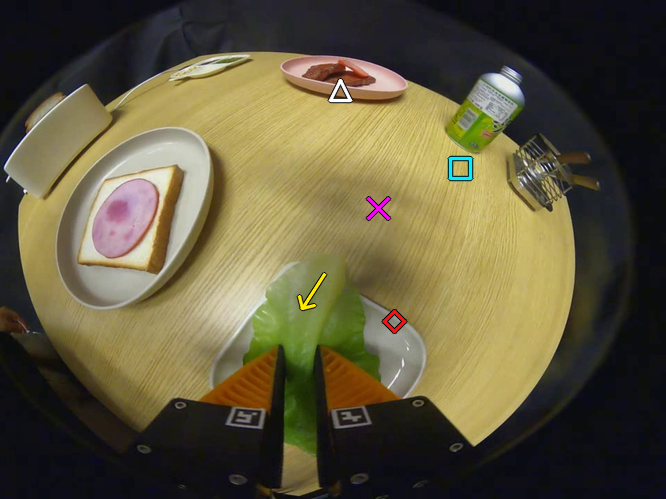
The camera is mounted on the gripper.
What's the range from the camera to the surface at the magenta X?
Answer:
The camera is 185 millimeters from the surface at the magenta X.
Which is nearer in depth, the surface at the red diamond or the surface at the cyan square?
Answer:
I'd say the surface at the red diamond.
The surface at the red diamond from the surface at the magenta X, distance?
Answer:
About 104 millimeters, straight-line.
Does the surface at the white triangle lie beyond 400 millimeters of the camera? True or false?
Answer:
false
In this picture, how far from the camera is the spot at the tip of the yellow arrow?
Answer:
The depth is 138 millimeters.
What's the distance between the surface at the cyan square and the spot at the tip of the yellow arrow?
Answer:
Around 244 millimeters.
